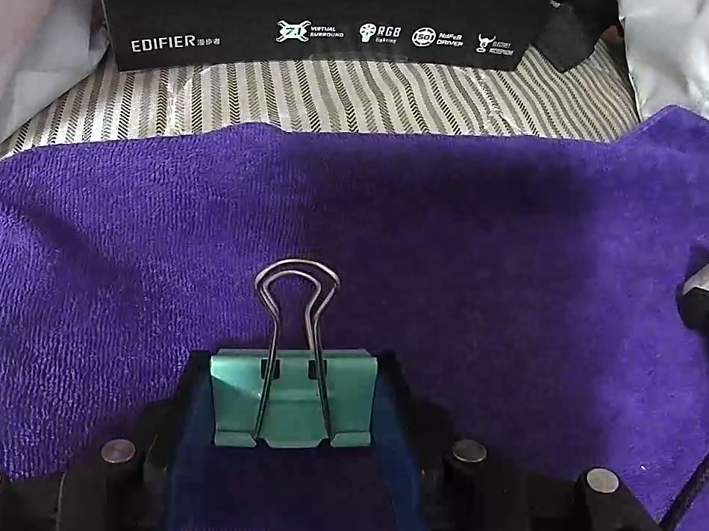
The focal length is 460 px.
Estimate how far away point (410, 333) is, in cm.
13.6
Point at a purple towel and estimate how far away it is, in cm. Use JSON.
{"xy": [521, 272], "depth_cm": 14.9}
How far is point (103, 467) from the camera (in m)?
0.07
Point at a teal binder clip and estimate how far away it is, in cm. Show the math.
Location: (318, 394)
Edges: (217, 353), (368, 353)
Apparent size = 368 - 217 = 151 px
Physical size ≈ 3.7 cm
Depth = focal length × physical size / apparent size = 460 × 3.7 / 151 = 11.3 cm
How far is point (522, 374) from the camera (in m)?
0.13
